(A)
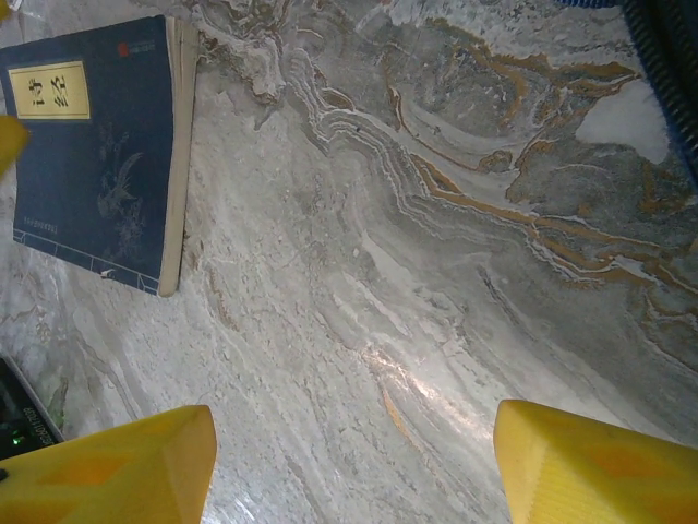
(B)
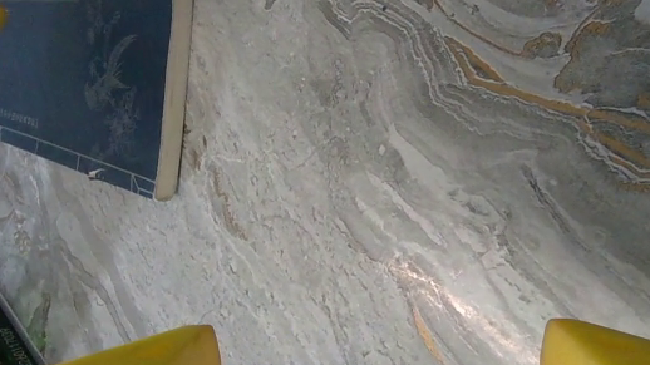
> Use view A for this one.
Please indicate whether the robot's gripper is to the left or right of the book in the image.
right
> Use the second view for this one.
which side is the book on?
left
